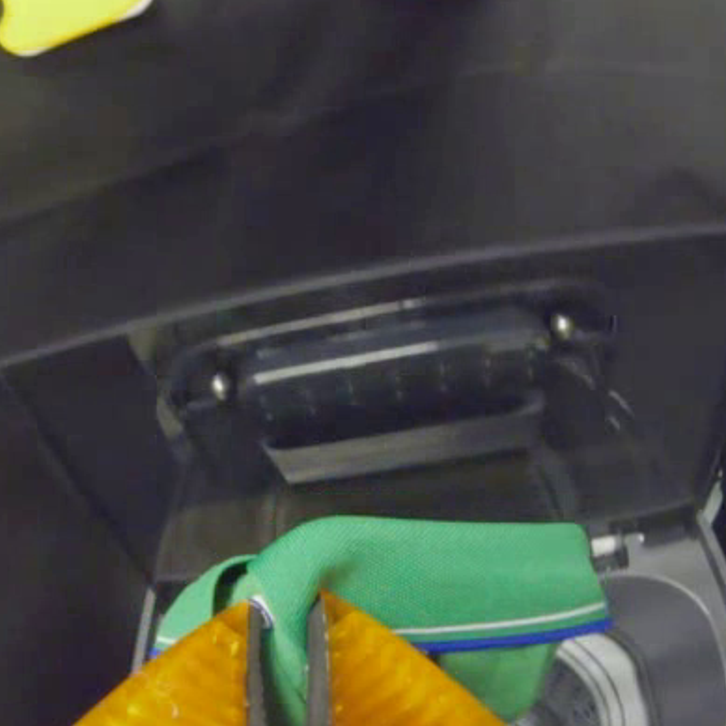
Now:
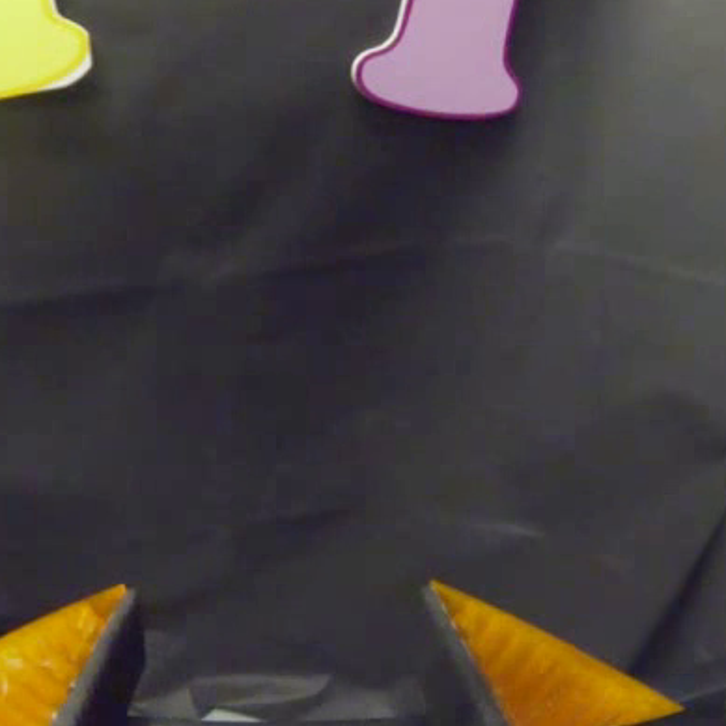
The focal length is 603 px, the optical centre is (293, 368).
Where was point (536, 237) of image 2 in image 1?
[528, 63]
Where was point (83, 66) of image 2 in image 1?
out of view
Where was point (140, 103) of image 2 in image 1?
[195, 14]
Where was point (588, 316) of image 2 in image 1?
[588, 119]
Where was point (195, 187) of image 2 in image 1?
[254, 65]
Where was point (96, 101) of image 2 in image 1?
[159, 20]
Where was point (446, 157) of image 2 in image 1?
[439, 13]
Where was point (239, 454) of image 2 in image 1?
[337, 271]
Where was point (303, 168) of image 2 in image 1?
[332, 38]
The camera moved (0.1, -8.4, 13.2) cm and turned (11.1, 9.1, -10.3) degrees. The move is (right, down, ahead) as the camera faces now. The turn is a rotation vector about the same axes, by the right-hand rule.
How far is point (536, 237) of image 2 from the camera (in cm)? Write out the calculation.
In image 1: (528, 63)
Lens distortion: too large to triangulate
Depth: about 45.4 cm
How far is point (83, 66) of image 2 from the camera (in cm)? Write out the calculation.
In image 1: out of view, so can't triangulate
Depth: about 33.0 cm
